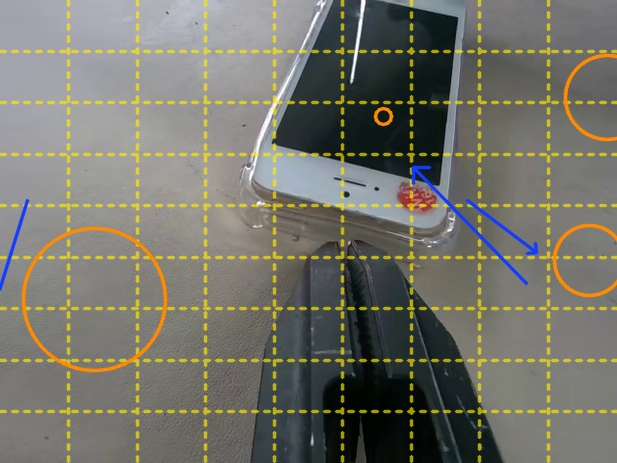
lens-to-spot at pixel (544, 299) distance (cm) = 11
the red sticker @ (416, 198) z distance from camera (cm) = 11
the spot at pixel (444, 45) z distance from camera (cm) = 14
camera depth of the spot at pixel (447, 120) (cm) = 12
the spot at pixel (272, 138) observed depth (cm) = 11
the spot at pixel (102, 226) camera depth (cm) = 11
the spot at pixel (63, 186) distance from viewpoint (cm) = 11
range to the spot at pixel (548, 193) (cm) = 12
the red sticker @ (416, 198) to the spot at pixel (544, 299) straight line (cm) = 5
